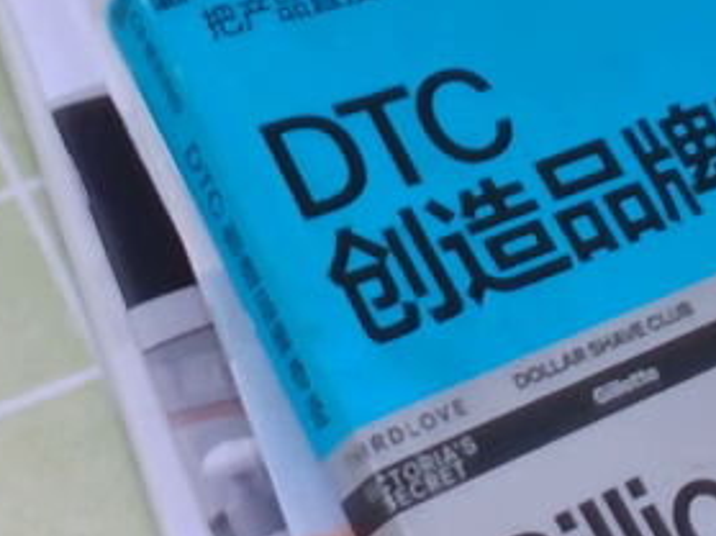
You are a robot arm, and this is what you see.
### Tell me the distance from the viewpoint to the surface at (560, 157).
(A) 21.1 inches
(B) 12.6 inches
(B) 12.6 inches

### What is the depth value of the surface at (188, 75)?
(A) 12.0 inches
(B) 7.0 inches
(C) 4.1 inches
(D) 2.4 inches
(A) 12.0 inches

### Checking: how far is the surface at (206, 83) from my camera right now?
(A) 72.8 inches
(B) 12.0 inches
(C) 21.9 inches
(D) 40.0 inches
(B) 12.0 inches

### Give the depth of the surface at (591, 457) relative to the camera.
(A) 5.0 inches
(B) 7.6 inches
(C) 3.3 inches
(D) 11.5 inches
(D) 11.5 inches

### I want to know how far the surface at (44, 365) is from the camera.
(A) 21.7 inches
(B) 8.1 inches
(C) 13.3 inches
(C) 13.3 inches

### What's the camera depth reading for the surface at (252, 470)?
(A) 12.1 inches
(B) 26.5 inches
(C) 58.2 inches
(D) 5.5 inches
(A) 12.1 inches

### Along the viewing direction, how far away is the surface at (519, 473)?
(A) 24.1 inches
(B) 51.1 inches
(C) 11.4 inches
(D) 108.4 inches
(C) 11.4 inches

